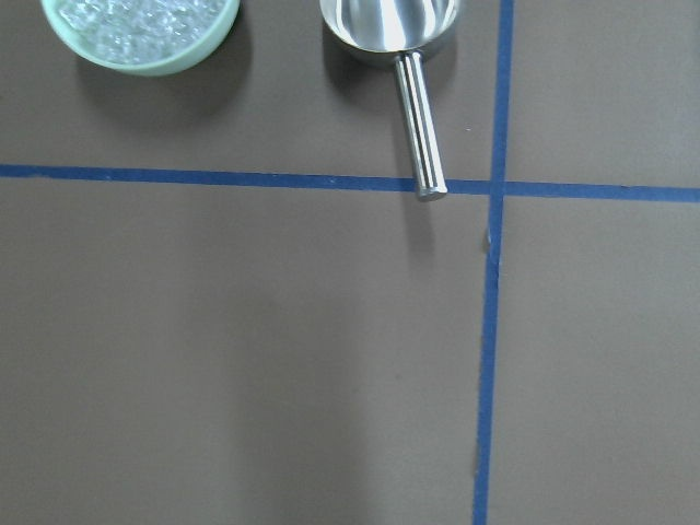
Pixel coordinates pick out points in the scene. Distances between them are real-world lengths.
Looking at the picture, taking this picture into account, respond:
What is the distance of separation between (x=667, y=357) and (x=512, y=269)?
0.121 meters

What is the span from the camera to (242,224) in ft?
1.225

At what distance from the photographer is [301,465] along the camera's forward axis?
0.365 metres

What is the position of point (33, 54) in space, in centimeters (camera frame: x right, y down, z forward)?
(-24.6, -16.0, 39.0)

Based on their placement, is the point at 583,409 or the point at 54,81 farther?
the point at 54,81

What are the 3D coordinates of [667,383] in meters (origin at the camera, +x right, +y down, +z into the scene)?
(0.218, 0.085, 0.348)

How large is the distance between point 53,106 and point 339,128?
0.222 m

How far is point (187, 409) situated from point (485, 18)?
1.176ft

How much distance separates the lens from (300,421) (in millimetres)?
366

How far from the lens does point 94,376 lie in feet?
1.240

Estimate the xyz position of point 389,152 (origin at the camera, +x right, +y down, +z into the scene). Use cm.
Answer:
(2.8, -7.9, 36.7)

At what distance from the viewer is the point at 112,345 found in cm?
37.8

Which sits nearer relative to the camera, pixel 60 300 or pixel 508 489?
pixel 508 489

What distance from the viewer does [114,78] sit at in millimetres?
384

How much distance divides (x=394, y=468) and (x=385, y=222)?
6.92 inches

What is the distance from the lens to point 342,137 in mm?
370

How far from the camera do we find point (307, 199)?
371mm

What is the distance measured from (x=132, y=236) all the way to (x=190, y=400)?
130 millimetres

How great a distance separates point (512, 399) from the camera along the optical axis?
35.5 cm

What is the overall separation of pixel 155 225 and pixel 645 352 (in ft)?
1.190
